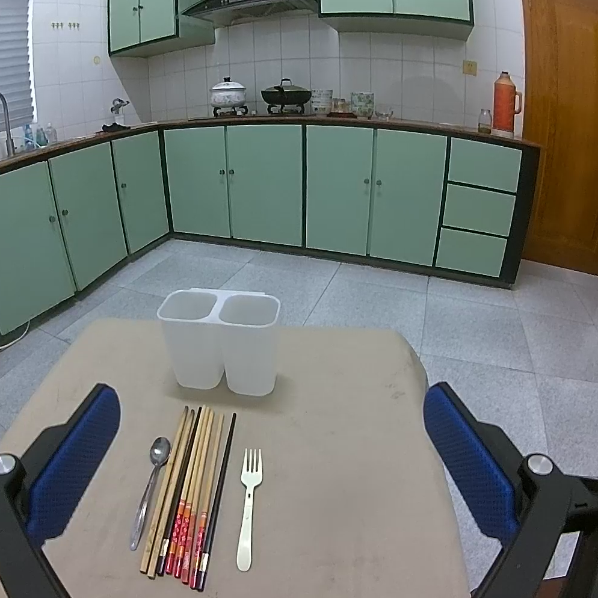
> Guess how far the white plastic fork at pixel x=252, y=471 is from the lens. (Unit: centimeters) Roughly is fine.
38cm
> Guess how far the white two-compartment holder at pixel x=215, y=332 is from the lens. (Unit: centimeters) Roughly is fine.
45cm
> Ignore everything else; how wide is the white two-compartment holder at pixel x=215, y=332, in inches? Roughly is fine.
6in
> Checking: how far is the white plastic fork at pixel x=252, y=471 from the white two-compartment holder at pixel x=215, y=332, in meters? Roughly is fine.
0.17m
